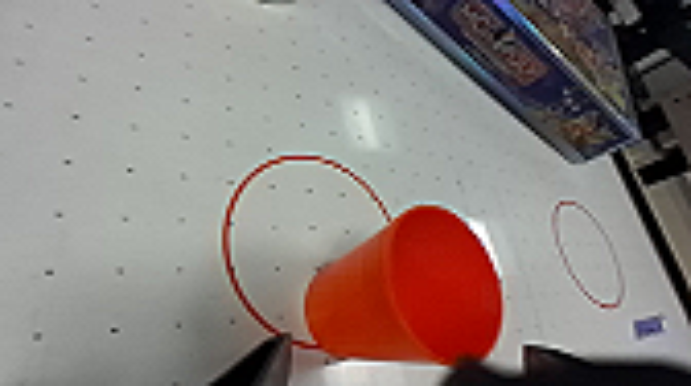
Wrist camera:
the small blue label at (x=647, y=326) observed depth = 42.8 cm
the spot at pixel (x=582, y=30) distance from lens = 49.0 cm
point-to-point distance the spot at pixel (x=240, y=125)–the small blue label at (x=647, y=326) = 49.6 cm
